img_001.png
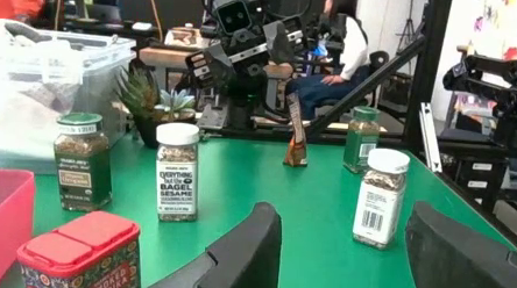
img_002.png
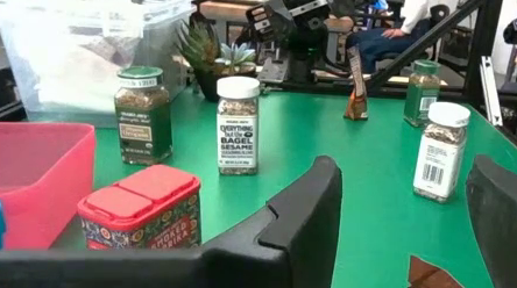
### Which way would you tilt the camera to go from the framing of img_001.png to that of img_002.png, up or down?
Down.

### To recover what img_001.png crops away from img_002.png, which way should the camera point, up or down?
Down.

